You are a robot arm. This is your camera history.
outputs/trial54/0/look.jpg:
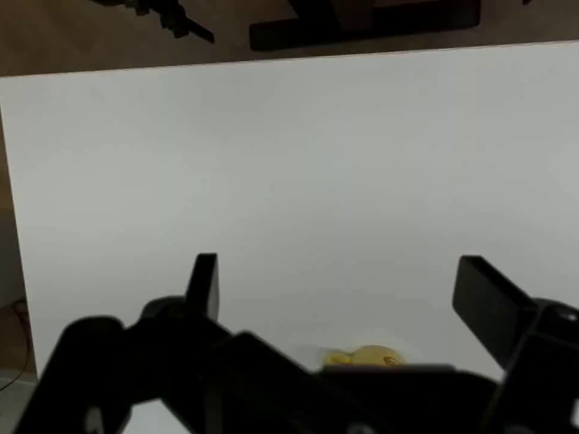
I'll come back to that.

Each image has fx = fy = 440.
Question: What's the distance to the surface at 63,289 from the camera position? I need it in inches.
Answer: approx. 27.8 inches

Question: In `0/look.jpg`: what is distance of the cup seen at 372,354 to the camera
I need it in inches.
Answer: approx. 23.9 inches

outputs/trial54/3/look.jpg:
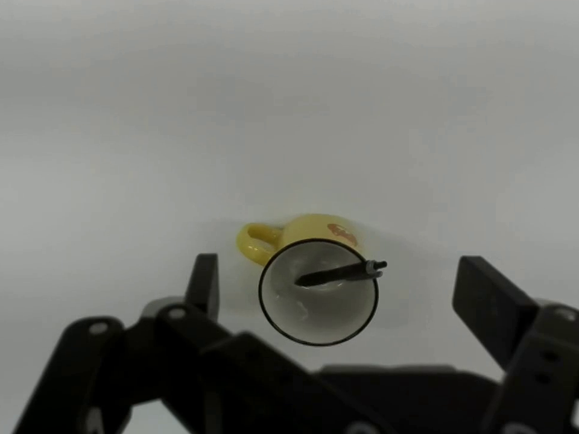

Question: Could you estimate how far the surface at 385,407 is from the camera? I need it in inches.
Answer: approx. 3.4 inches

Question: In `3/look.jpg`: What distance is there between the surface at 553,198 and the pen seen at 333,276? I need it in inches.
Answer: approx. 8.2 inches

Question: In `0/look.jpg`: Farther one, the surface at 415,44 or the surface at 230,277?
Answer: the surface at 415,44

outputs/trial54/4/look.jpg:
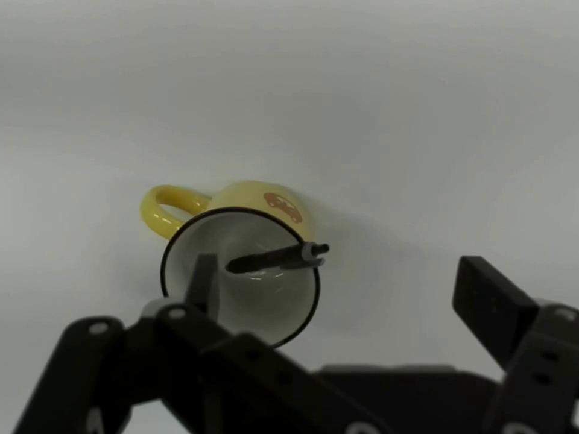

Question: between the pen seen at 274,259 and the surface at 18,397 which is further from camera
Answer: the surface at 18,397

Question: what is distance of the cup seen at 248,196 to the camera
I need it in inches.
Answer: approx. 10.9 inches

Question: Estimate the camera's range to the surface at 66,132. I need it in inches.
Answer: approx. 12.5 inches

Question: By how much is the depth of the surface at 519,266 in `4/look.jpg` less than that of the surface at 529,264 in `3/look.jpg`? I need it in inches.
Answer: 3.6 inches

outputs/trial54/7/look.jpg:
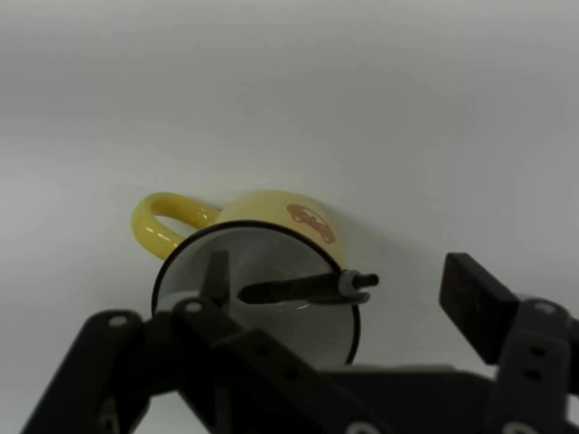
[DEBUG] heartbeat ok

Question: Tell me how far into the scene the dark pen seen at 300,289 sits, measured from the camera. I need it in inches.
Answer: approx. 8.0 inches

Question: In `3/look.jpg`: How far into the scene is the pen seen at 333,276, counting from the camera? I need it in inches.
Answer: approx. 14.7 inches

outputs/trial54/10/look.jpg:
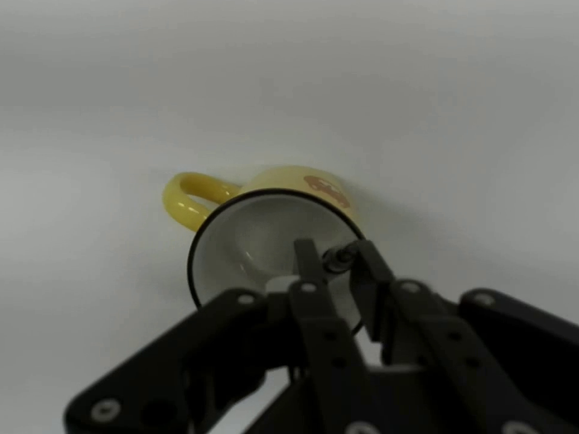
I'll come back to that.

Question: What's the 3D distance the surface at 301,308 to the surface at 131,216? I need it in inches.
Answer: approx. 8.9 inches

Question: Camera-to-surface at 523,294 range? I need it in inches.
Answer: approx. 11.9 inches

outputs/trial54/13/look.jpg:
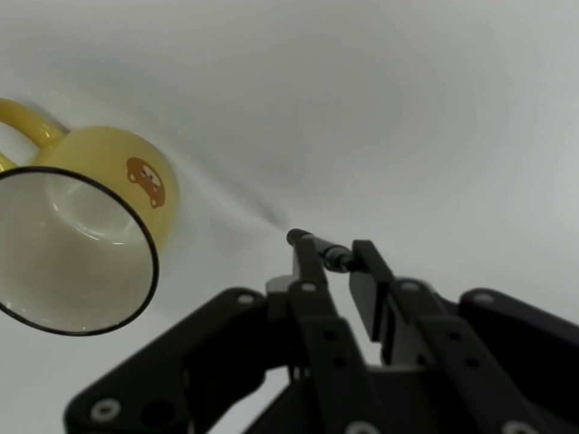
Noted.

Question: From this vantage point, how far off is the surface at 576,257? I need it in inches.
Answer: approx. 12.5 inches

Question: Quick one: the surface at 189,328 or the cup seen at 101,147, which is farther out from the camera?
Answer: the cup seen at 101,147

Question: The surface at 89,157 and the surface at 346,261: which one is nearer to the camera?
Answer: the surface at 346,261

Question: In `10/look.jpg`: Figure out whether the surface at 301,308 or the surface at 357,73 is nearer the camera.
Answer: the surface at 301,308

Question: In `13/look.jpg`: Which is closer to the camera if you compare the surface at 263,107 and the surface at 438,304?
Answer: the surface at 438,304

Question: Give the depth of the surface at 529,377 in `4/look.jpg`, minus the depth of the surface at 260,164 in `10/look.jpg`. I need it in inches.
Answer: -7.9 inches

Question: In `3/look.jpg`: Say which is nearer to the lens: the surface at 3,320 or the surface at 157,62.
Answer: the surface at 157,62

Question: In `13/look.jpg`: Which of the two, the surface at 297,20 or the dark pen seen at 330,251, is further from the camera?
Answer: the surface at 297,20

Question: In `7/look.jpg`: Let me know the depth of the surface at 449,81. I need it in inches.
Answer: approx. 9.4 inches

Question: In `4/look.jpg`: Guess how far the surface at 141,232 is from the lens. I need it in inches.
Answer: approx. 13.5 inches

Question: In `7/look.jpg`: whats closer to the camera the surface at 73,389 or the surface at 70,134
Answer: the surface at 73,389

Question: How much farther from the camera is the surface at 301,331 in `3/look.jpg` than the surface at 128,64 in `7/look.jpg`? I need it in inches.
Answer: 5.1 inches

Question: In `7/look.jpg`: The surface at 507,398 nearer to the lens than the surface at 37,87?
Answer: yep

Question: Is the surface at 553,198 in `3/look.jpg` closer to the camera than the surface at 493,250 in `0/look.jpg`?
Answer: yep

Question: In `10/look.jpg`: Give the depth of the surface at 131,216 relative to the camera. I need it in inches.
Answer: approx. 12.2 inches

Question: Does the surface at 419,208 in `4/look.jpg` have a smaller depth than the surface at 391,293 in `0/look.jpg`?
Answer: yep

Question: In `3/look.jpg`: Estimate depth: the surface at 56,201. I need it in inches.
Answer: approx. 17.1 inches

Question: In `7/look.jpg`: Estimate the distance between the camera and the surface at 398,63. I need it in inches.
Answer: approx. 9.4 inches

